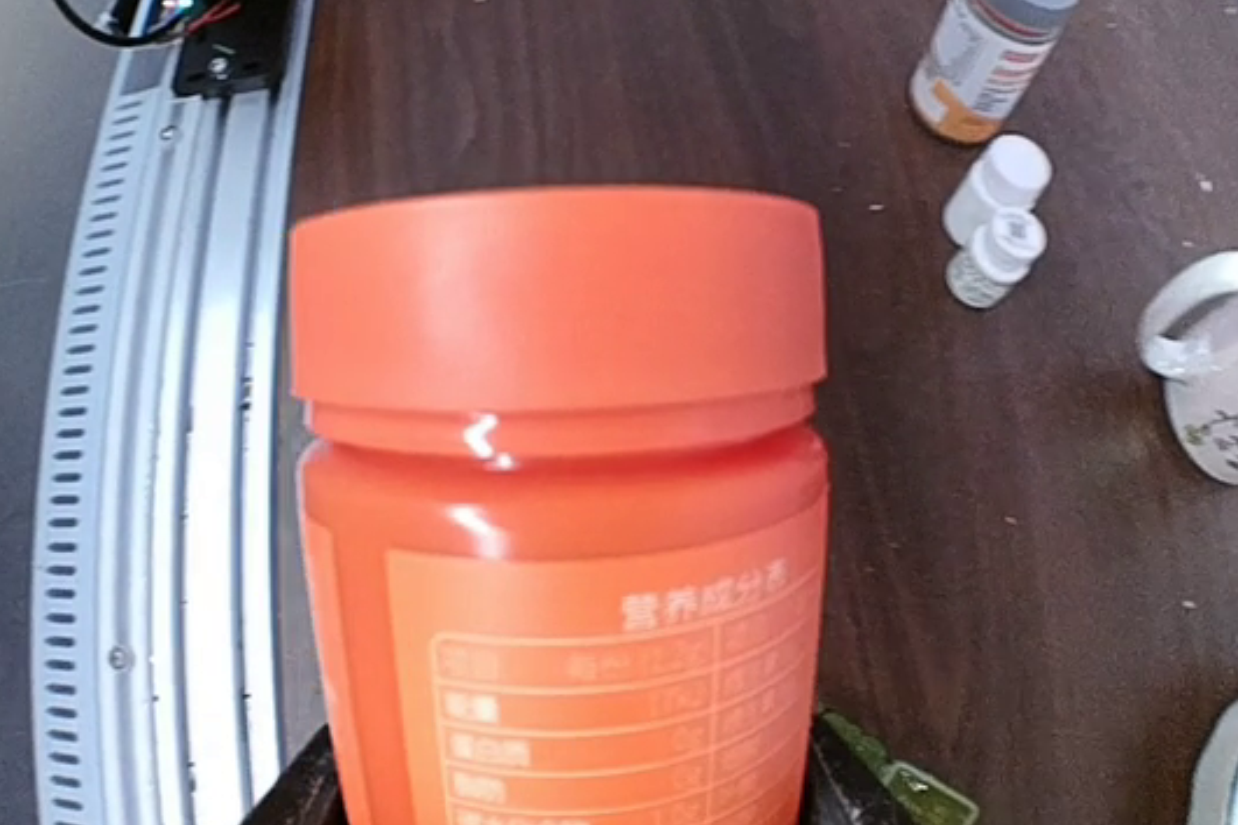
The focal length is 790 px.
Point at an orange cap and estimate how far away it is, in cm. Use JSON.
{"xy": [560, 297], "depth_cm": 5.0}
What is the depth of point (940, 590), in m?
0.294
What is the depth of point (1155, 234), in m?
0.353
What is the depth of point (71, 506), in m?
0.316
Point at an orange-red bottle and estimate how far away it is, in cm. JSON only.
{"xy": [565, 471], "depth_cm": 5.1}
